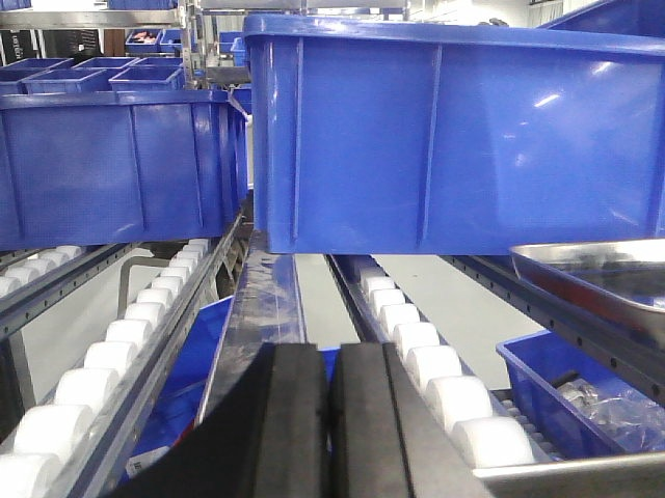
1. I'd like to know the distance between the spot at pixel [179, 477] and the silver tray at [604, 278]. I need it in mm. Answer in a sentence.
The silver tray at [604, 278] lies at a distance from the spot at pixel [179, 477] of about 360 millimetres.
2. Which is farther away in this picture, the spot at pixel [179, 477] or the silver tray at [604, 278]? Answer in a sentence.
Between the silver tray at [604, 278] and the spot at pixel [179, 477], the one that lies farther from the camera is the silver tray at [604, 278].
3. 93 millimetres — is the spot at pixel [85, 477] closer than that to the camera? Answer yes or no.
No.
